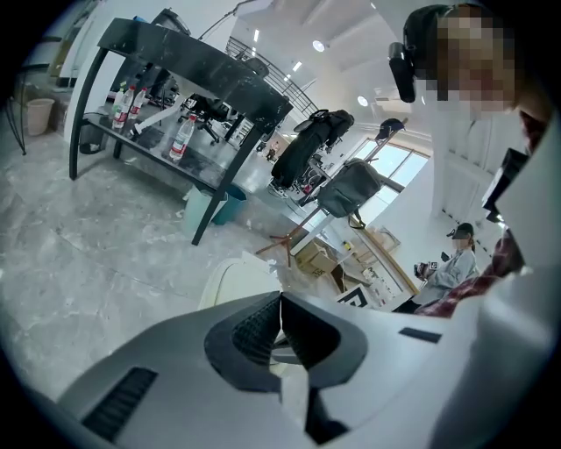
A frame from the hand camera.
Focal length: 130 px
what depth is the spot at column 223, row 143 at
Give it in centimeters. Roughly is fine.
203 centimeters
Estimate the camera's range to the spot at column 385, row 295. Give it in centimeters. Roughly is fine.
247 centimeters
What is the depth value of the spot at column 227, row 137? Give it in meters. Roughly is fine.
2.47 meters
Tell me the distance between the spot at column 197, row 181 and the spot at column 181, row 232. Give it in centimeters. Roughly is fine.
36 centimeters
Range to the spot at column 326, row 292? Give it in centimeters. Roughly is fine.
148 centimeters
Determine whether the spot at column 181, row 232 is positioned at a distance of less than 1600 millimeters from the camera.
yes
